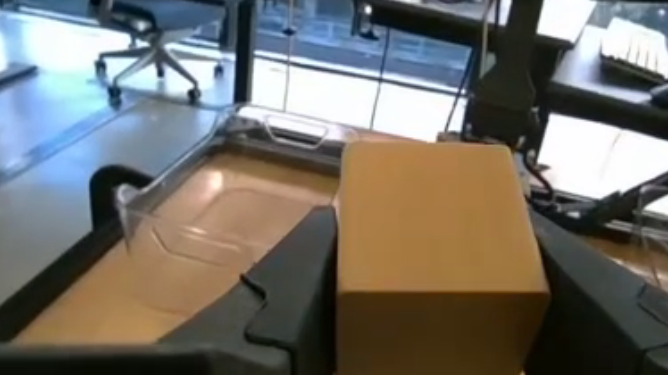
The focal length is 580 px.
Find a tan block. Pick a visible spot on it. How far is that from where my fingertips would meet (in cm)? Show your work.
Where the fingertips would meet: at (428, 236), depth ~ 11.0 cm
Tan block: at (443, 284), depth ~ 8.0 cm
Forward = object depth - fingertip depth = 8.0 - 11.0 = -3.0 cm
Right of the fingertips ~ -0.1 cm
Down from the fingertips ~ 0.2 cm
Straight-line distance = sqrt(forward**2 + right**2 + down**2) = sqrt((-3.0)**2 + (-0.1)**2 + 0.2**2) = 3.0 cm
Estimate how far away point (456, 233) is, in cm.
8.8
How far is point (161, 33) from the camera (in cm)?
307.8
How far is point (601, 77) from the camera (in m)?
1.159
